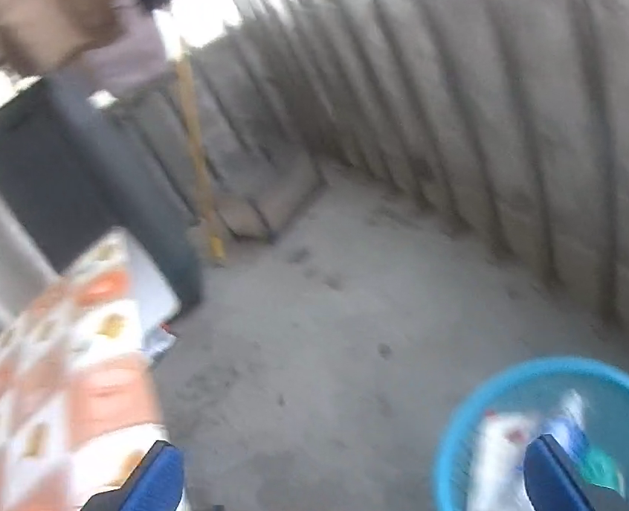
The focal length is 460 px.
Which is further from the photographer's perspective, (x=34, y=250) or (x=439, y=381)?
(x=34, y=250)

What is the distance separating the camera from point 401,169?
1.196 m

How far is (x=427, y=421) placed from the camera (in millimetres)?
704

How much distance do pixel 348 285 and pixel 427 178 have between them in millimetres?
327

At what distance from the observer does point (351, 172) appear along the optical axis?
153.6 centimetres

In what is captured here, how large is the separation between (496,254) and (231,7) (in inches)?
51.98

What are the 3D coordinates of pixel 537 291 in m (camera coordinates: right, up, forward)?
(0.429, -0.060, 0.808)

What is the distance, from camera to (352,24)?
0.920m

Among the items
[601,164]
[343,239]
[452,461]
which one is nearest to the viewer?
[452,461]

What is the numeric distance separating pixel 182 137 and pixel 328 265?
2.826 feet

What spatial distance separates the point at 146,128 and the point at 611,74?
60.33 inches

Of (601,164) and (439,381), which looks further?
(439,381)

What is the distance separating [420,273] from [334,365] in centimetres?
28.4

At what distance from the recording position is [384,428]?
2.395ft

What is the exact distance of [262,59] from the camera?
163.2 centimetres

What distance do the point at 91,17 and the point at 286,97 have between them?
98.4 centimetres

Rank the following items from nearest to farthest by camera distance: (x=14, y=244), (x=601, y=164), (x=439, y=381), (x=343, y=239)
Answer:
(x=601, y=164) → (x=439, y=381) → (x=14, y=244) → (x=343, y=239)

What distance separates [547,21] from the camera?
472 mm

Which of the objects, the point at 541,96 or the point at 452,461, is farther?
the point at 541,96

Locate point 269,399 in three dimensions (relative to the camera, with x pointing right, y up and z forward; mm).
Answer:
(-94, -291, 898)

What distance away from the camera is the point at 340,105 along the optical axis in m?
1.279

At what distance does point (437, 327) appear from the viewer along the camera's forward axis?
853mm

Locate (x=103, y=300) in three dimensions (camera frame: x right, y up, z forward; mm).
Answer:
(-232, -42, 465)
